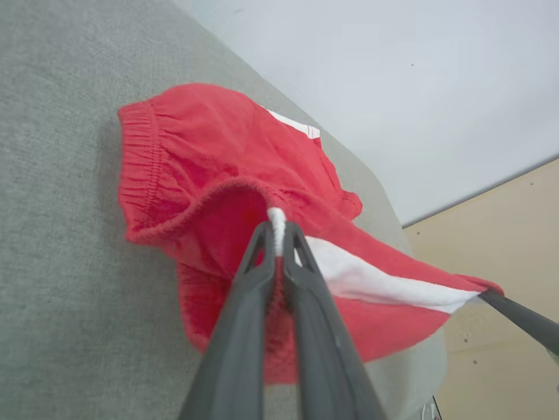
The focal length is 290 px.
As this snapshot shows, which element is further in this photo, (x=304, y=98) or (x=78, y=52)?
(x=304, y=98)

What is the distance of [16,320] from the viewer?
0.102 m

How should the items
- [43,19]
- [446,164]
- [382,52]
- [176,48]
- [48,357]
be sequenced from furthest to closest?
[446,164] → [382,52] → [176,48] → [43,19] → [48,357]

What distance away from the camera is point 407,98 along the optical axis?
0.786 metres

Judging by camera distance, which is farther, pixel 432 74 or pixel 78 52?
pixel 432 74

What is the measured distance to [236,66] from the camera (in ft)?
1.234

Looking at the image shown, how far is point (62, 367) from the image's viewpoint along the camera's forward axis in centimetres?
10.8

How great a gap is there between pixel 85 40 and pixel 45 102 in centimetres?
6.9

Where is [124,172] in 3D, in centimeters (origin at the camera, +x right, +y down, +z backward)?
(-8.4, -2.0, -15.0)

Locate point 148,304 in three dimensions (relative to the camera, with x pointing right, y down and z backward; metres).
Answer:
(-0.070, 0.051, -0.144)

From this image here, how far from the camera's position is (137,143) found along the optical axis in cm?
15.8

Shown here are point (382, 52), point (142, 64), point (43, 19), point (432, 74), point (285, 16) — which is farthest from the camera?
point (432, 74)

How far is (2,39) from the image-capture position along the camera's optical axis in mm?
139

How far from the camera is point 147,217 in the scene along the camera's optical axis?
150mm

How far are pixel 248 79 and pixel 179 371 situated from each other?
0.360 m

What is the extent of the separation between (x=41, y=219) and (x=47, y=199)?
0.034ft

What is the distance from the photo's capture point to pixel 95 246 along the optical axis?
13.5cm

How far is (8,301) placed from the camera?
0.336 feet

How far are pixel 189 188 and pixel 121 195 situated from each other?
3.7 cm

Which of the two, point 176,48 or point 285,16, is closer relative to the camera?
point 176,48

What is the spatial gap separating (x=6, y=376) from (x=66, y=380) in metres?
0.021

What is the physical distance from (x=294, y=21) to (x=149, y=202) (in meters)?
0.558

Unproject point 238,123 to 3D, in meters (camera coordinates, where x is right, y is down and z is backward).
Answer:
(-0.035, -0.073, -0.241)
